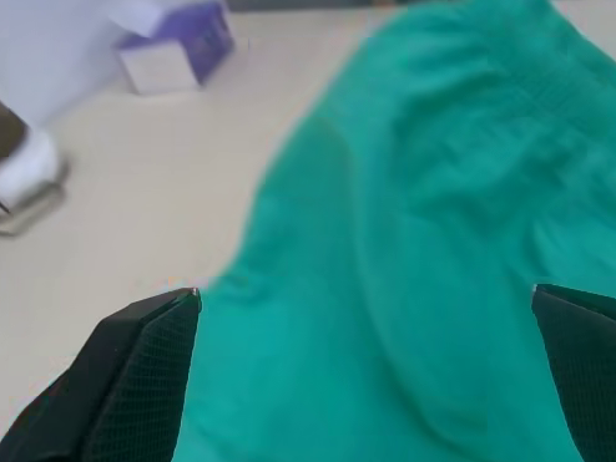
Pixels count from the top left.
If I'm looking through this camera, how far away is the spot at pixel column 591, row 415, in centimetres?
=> Depth: 7.8 centimetres.
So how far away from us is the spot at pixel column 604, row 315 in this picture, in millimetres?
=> About 75 millimetres.
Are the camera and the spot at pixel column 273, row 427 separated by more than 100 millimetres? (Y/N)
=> Y
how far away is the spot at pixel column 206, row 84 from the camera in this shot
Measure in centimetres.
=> 56.4 centimetres from the camera.
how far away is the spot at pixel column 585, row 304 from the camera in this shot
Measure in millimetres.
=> It's roughly 82 millimetres from the lens.
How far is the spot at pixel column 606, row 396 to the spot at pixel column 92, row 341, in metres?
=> My estimate is 0.080 metres.
